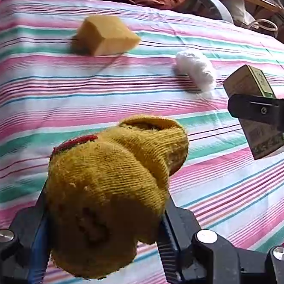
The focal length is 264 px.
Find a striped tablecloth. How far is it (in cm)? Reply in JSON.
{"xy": [7, 83], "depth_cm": 27.9}
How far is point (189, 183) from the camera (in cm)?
25.4
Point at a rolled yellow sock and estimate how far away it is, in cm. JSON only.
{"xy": [110, 198], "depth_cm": 8.5}
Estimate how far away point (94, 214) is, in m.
0.086
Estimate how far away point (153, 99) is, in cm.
32.7
